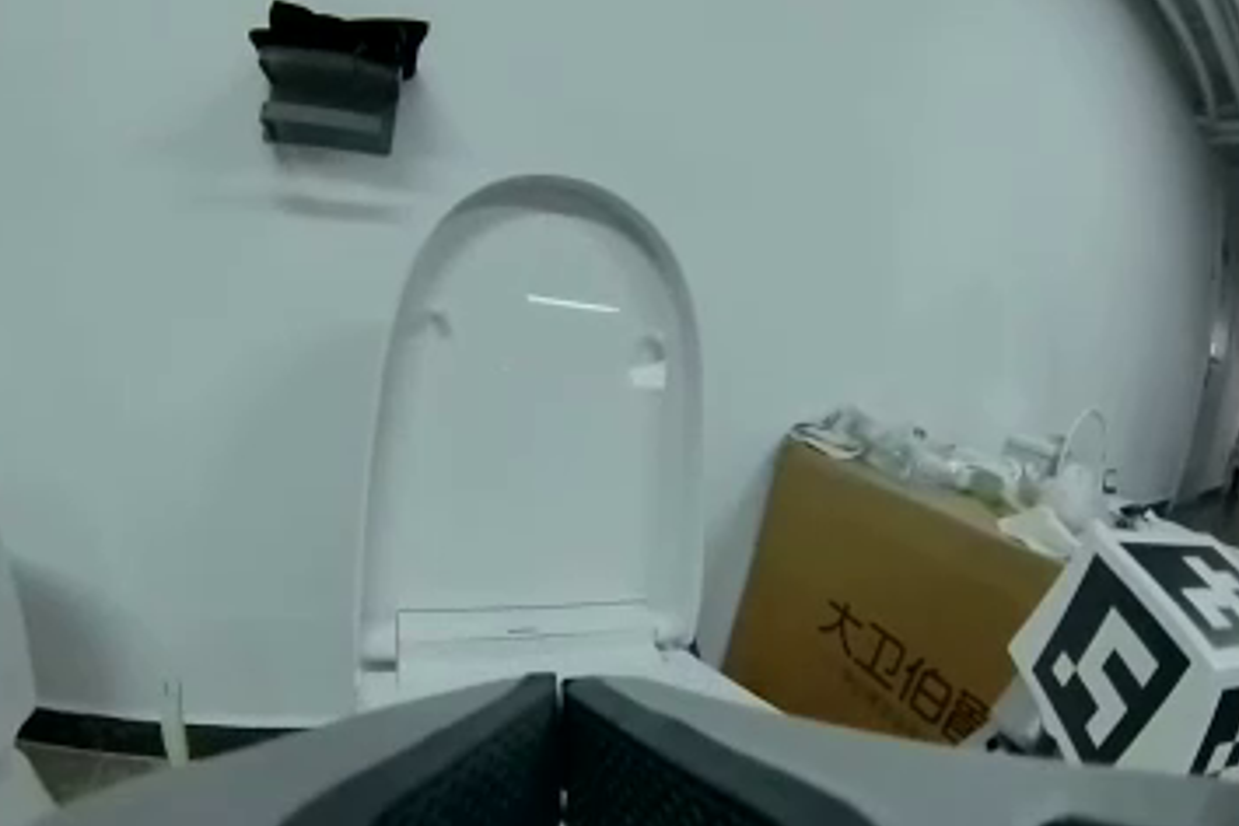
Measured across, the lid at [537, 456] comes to 37 centimetres.
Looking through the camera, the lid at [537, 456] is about 59 centimetres away.
